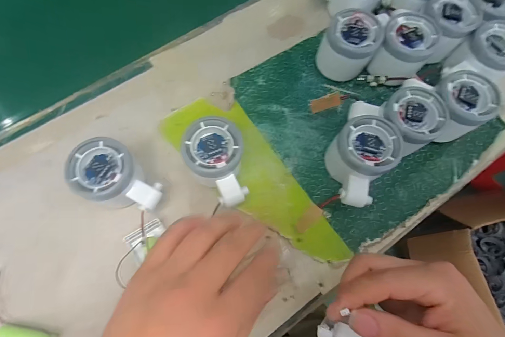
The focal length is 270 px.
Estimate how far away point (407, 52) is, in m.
0.28
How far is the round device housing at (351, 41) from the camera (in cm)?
30.9
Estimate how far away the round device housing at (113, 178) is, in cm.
25.8
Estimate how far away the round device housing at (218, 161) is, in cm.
26.5
